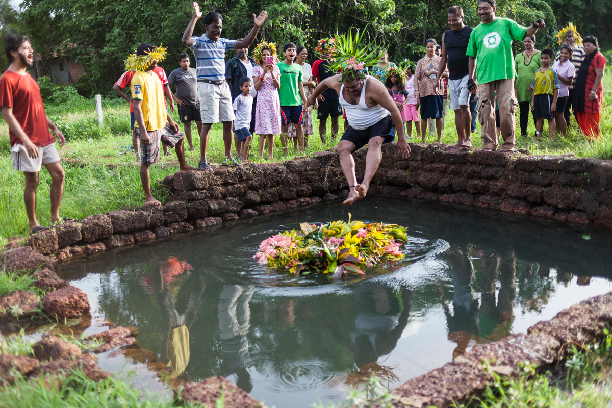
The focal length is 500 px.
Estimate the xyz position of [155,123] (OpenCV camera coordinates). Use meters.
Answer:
(-1.92, -1.03, 6.46)

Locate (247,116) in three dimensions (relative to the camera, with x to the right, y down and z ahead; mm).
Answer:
(-966, -1455, 8344)

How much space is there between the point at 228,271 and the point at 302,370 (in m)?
2.05

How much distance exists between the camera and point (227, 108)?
7.37 m

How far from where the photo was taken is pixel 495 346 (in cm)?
297

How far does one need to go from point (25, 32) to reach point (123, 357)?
2817 cm

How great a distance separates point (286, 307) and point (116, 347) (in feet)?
4.49

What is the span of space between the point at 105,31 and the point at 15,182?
59.3 ft

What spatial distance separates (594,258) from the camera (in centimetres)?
516

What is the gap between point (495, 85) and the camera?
7.26m

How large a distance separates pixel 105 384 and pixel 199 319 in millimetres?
1444

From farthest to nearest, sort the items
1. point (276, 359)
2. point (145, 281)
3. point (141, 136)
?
point (141, 136) → point (145, 281) → point (276, 359)

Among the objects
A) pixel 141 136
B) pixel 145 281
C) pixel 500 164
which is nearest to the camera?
pixel 145 281

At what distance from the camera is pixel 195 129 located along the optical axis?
13.2m

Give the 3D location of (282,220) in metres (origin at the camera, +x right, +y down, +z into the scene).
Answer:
(-0.34, 0.24, 7.28)

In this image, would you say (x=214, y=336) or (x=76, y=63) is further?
(x=76, y=63)

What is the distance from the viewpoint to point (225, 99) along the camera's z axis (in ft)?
24.1

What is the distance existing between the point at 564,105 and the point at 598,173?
3118 mm

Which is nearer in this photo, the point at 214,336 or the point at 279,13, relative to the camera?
the point at 214,336

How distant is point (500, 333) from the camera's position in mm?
3686

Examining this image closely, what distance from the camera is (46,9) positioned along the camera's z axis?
24750 millimetres

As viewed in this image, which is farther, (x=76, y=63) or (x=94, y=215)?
(x=76, y=63)

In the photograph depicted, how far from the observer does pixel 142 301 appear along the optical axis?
463cm
